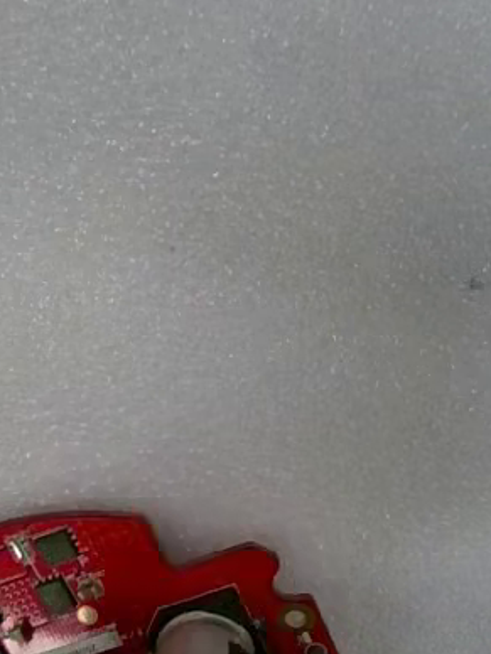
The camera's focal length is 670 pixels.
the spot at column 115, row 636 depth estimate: 10 centimetres.
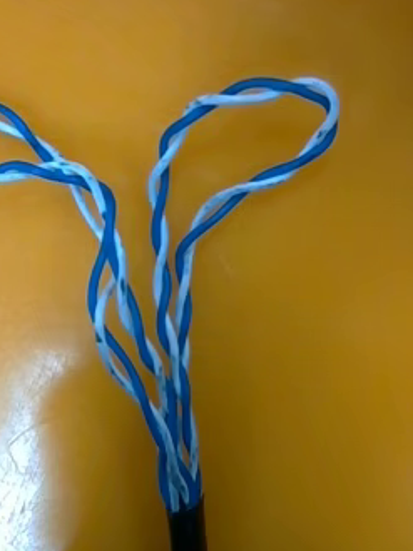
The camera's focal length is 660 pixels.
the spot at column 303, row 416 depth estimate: 9 centimetres.
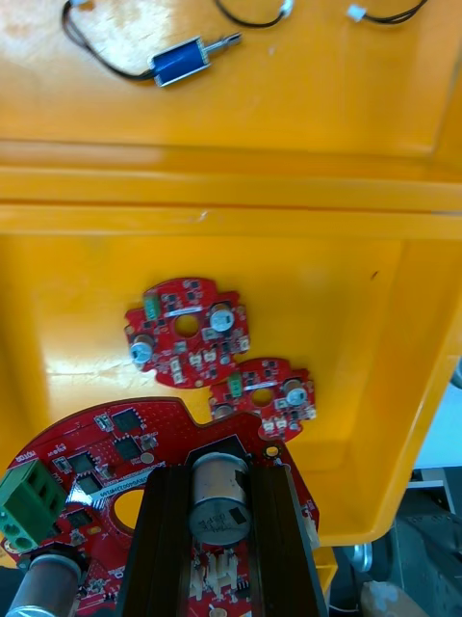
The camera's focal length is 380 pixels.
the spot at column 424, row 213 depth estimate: 20 centimetres.
